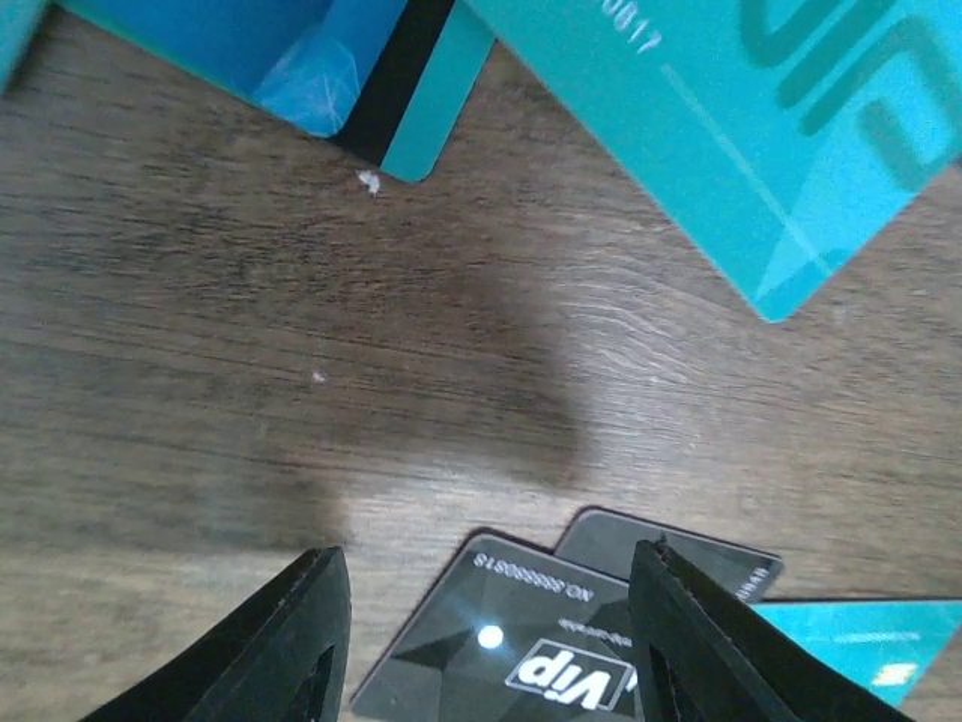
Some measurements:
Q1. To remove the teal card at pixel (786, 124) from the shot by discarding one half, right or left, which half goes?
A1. right

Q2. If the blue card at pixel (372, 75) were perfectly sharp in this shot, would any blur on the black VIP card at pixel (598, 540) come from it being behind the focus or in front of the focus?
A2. behind the focus

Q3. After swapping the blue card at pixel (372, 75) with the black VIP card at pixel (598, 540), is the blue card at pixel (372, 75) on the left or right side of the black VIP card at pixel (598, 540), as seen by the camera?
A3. right

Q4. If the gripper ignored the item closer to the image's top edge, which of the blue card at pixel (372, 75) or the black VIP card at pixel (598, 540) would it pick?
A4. the black VIP card

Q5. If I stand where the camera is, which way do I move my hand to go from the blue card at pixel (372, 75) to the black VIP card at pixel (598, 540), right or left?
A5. right

